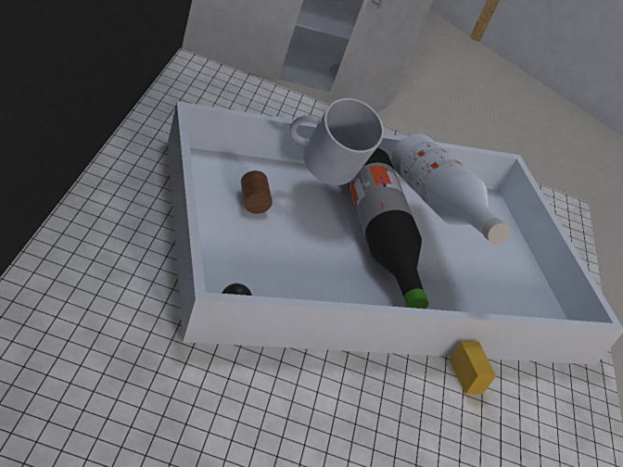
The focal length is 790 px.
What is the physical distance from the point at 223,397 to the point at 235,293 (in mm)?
134

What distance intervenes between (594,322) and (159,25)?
78.6cm

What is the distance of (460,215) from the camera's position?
104.9cm

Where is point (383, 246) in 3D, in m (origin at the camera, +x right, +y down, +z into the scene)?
(0.101, 0.018, 1.106)

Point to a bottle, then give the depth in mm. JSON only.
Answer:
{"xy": [447, 186], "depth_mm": 1067}

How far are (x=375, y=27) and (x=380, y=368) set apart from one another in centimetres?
192.0

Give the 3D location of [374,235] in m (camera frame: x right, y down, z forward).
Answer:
(0.089, 0.003, 1.121)

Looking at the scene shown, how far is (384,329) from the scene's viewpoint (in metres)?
0.992

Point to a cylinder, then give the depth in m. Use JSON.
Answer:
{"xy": [256, 192], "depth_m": 1.128}

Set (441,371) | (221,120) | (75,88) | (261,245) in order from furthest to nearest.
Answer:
(221,120)
(261,245)
(441,371)
(75,88)

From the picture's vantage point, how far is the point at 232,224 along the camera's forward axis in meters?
1.121

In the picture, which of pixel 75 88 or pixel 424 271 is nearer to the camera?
pixel 75 88

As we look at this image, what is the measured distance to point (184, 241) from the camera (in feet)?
3.288

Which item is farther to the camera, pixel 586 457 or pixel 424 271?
pixel 424 271

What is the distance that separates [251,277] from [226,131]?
276mm

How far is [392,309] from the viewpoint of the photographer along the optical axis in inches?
38.54

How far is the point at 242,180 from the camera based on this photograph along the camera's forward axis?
3.817ft

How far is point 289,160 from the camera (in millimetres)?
1278

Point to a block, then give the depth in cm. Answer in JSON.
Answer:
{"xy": [472, 368], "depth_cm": 100.1}

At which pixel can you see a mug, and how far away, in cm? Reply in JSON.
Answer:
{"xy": [349, 132], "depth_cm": 120.6}

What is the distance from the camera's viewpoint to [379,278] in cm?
112.9
